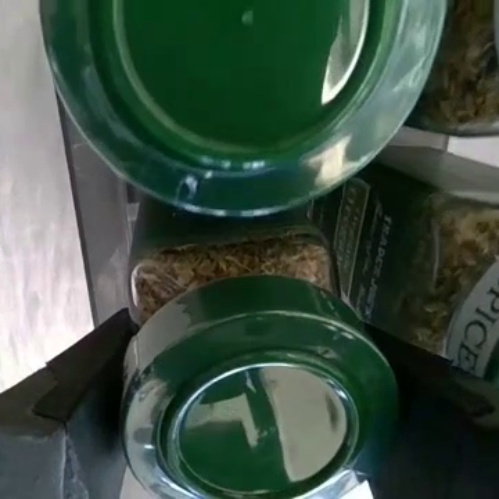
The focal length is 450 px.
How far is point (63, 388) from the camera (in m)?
0.066
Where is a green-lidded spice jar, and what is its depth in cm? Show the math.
Location: (259, 401)
Edges: (126, 387), (395, 387)
Apparent size = 395 - 126 = 269 px
Actual size: about 4.1 cm
Distance from the camera = focal length * actual size / apparent size = 450 * 4.1 / 269 = 6.9 cm
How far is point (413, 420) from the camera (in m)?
0.070
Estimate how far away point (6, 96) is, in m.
0.158
